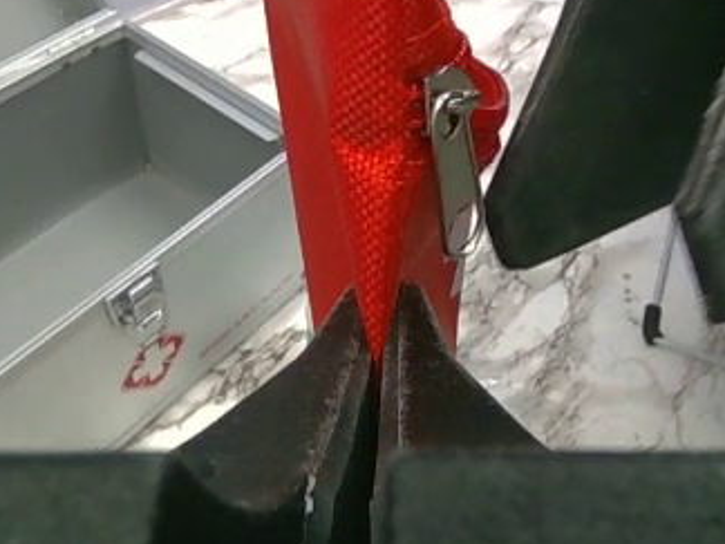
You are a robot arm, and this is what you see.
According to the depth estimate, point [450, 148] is 4.5 inches from the camera.
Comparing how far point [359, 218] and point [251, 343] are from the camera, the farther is point [251, 343].
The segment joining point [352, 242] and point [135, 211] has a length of 19.6 inches.
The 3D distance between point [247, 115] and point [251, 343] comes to 5.3 inches.
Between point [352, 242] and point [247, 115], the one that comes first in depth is point [352, 242].
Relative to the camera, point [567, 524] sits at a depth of 1.3 inches.
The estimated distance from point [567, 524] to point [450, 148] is 3.4 inches.
